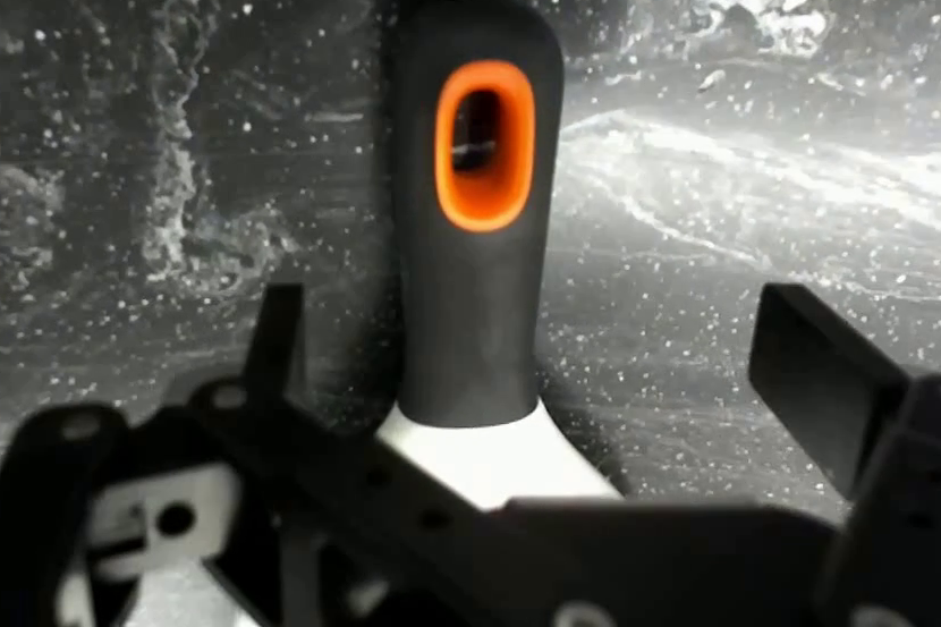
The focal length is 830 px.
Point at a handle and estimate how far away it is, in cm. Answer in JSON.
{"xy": [477, 50], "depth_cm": 16.7}
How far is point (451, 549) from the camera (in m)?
0.08
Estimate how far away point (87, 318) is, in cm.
22.5
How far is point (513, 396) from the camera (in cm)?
21.3
